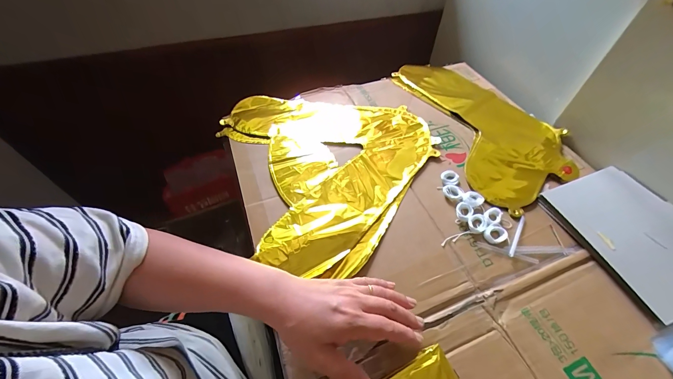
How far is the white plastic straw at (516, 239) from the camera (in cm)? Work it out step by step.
Edge pixels: (523, 215), (509, 257)
Physical span ≈ 6.2 cm
Apparent span = sqrt((523 - 509)^2 + (257 - 215)^2) = 44 px
Focal length ≈ 290 px
Depth = focal length * physical span / apparent span = 290 * 6.2 / 44 = 40.9 cm
